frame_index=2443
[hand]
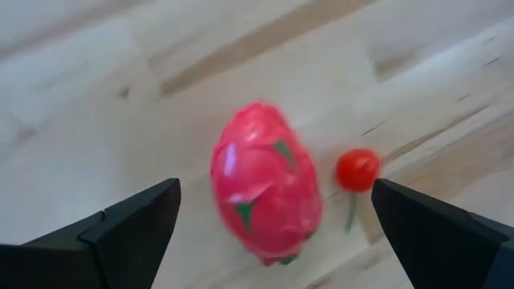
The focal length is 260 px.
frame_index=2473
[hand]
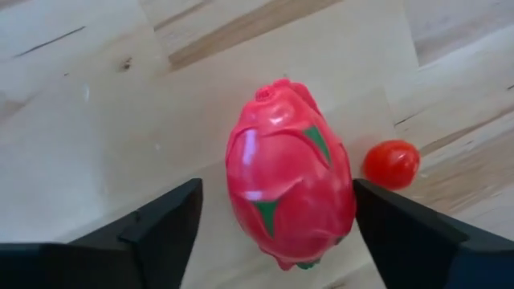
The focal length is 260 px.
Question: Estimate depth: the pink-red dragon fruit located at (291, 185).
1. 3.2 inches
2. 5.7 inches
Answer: 1. 3.2 inches

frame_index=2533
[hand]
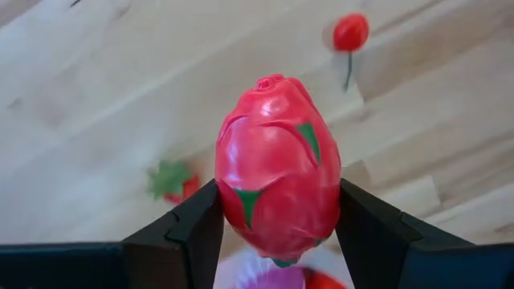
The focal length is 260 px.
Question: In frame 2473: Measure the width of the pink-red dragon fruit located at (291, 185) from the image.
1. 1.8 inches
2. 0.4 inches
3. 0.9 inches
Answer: 1. 1.8 inches

